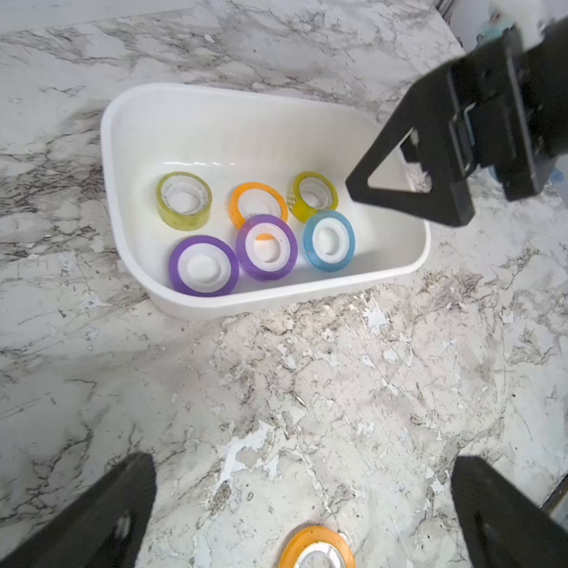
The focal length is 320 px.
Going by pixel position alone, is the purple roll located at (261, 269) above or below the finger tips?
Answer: In the photo, the purple roll located at (261, 269) is above the finger tips.
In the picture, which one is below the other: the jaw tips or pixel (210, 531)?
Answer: In the picture, pixel (210, 531) is below the jaw tips.
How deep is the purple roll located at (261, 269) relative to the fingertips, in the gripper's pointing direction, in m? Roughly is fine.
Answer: 0.18 metres in the pointing direction.
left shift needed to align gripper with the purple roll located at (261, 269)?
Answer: Yes.
